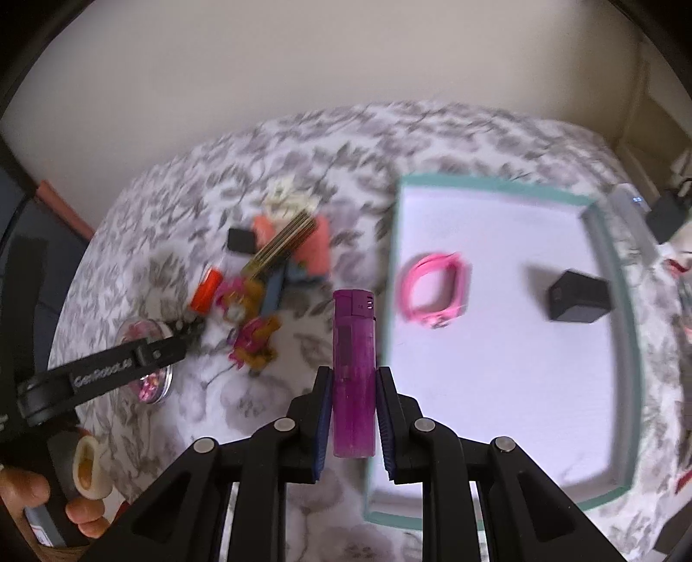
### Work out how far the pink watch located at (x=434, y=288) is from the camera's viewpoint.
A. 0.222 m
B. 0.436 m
A

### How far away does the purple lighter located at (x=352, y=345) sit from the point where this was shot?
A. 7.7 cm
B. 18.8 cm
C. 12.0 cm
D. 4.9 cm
C

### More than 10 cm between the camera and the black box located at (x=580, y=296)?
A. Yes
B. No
A

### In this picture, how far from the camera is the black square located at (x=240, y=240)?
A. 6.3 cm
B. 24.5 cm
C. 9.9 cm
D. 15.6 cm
B

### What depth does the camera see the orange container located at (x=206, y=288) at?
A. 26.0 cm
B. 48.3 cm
A

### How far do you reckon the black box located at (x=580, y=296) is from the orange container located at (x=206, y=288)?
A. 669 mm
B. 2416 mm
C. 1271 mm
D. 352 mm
D

